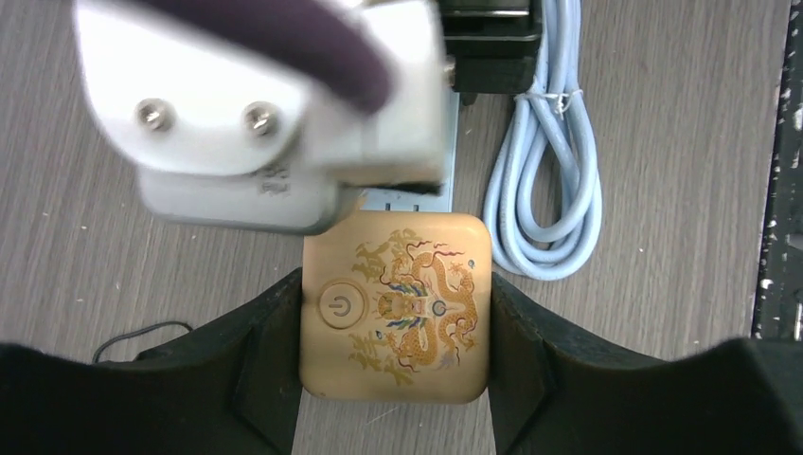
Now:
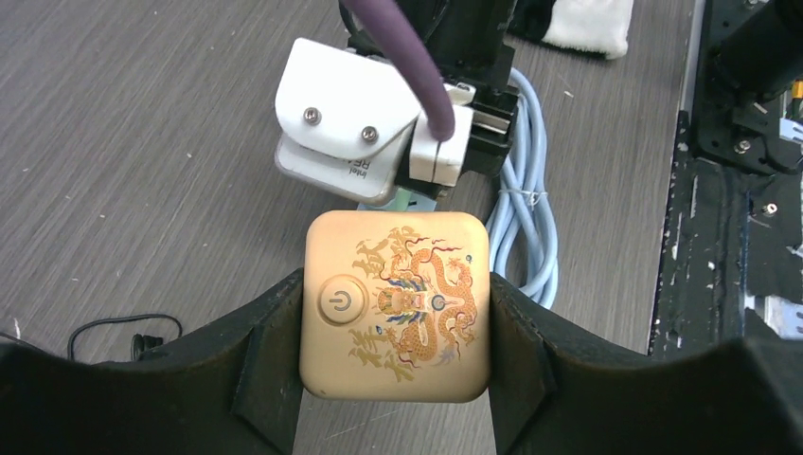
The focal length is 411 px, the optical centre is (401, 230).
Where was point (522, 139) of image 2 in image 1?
[551, 8]
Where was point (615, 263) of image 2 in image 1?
[704, 154]
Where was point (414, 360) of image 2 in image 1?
moved
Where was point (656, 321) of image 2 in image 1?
[771, 224]
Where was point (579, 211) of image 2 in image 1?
[647, 92]
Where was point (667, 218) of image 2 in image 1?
[786, 70]
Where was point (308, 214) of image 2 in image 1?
hidden
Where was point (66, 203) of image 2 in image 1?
[46, 221]
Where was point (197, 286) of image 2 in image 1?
[197, 285]
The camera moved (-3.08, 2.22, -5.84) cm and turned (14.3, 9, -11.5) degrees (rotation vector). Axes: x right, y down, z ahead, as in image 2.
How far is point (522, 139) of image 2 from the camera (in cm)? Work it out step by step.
In image 1: (551, 8)
Lens distortion: small
Corrected for the turn = (551, 8) rotated by (-14.3, -9, 11.5) degrees = (498, 156)
Shift in x = 498 − 522 = -24 px
Pixels from centre = 498 − 401 = 97 px
Depth = (focal length × move right − pixels from centre × move ahead) ÷ shift = (411 × (-3.08) − 97 × (-5.84)) ÷ (-24) = (-1265.88 − (-566.48)) ÷ (-24) = -699.4 ÷ (-24) = 29.1 cm
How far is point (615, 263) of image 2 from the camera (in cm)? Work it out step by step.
In image 1: (704, 154)
Lens distortion: small
Corrected for the turn = (704, 154) rotated by (-14.3, -9, 11.5) degrees = (613, 309)
Shift in y = 309 − 263 = 46 px
Pixels from centre = 309 − 230 = 79 px
Depth = (focal length × move down − pixels from centre × move ahead) ÷ shift = (411 × 2.22 − 79 × (-5.84)) ÷ 46 = (912.42 − (-461.36)) ÷ 46 = 1373.78 ÷ 46 = 29.9 cm
